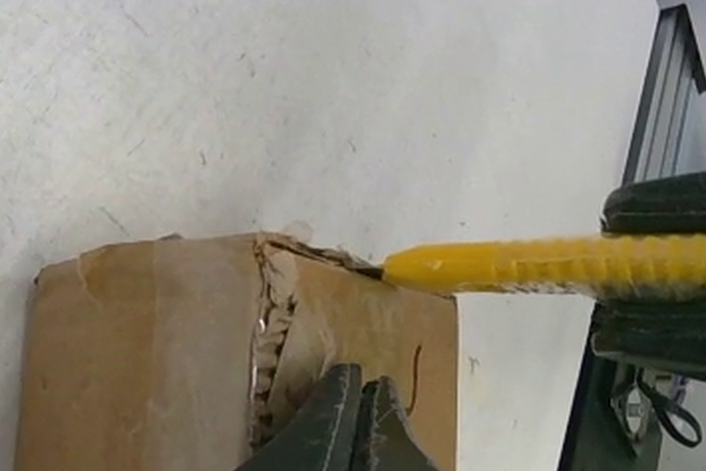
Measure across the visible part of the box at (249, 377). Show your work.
True span ≈ 9.9 cm
Endpoints: (22, 377), (456, 377)
Span in the image = 456 - 22 = 434 px
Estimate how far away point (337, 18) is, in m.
0.275
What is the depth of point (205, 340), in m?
0.143
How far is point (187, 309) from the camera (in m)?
0.147
